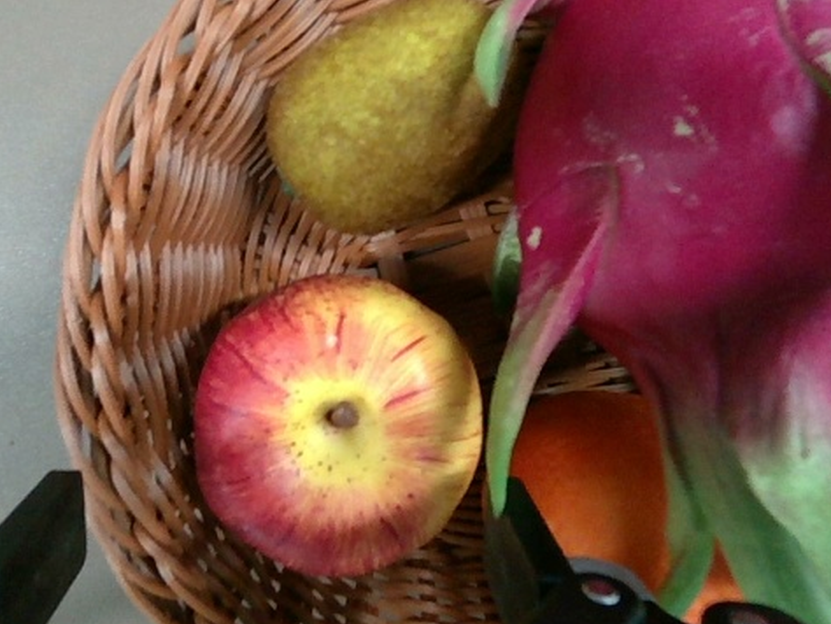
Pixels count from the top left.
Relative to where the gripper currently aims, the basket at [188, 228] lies 0.026 m to the left and 0.069 m up.
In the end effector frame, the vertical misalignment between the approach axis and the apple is 0.031 m up.
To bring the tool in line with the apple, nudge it right.
